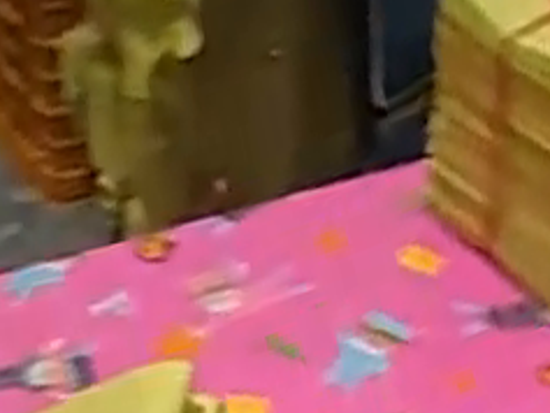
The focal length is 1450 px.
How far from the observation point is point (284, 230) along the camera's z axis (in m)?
0.77

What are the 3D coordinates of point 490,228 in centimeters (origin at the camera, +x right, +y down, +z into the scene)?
(10.8, 1.1, 74.0)

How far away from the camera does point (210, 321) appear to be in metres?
0.72

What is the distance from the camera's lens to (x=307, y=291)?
0.73 metres

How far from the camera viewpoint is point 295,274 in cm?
74.5

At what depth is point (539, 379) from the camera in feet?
2.24

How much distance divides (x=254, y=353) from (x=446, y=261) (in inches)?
4.46

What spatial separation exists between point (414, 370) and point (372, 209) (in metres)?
0.11

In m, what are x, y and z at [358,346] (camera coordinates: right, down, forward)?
(0.040, 0.068, 0.708)

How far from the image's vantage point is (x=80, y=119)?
188.9cm

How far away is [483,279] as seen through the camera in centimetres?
73.7

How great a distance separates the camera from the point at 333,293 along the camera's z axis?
0.73m

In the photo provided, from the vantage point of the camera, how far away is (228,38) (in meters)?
1.53

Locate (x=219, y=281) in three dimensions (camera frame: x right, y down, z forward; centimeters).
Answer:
(-2.9, 3.8, 74.1)
